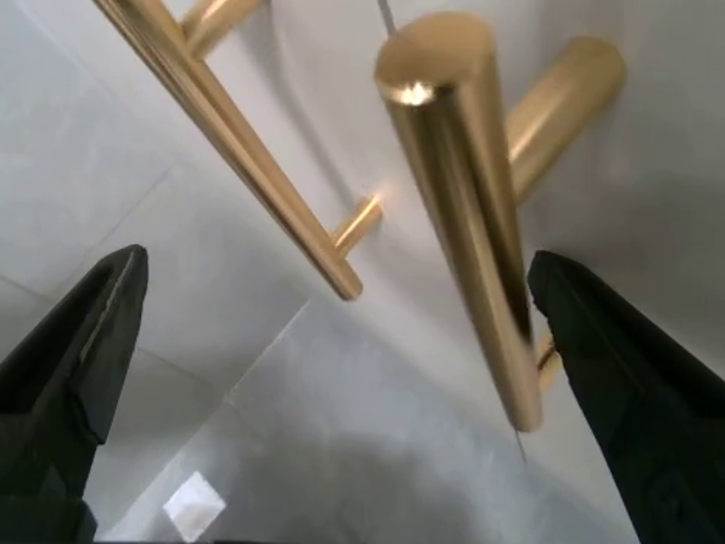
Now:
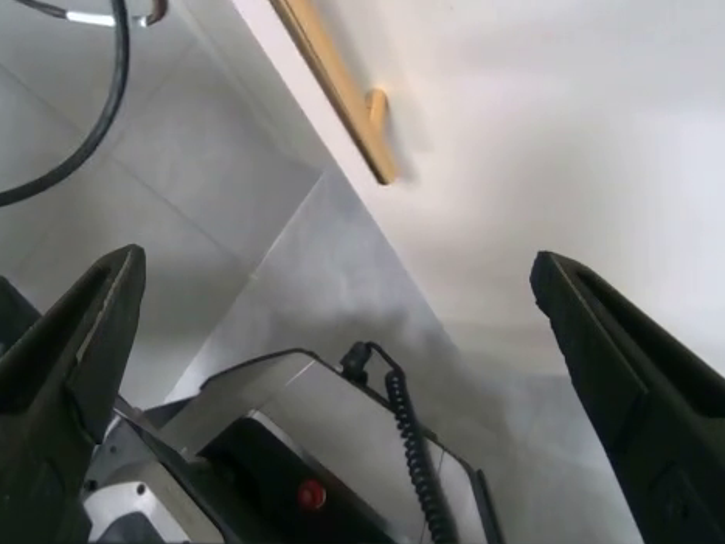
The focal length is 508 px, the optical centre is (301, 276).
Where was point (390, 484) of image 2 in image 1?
out of view
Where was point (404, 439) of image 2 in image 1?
out of view
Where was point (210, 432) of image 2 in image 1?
out of view
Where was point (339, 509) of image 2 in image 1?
out of view
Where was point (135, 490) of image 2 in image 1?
out of view
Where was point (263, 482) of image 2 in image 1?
out of view
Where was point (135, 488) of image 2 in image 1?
out of view
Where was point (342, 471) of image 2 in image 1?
out of view
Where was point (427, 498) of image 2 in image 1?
out of view
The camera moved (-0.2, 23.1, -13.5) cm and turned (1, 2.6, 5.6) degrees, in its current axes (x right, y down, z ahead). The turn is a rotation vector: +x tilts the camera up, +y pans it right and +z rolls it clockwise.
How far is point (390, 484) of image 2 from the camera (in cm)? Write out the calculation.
Match in image 1: out of view, so can't triangulate
Estimated depth ≈ 63.8 cm
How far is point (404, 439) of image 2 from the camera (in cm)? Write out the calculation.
Match in image 1: out of view, so can't triangulate
Estimated depth ≈ 65.4 cm
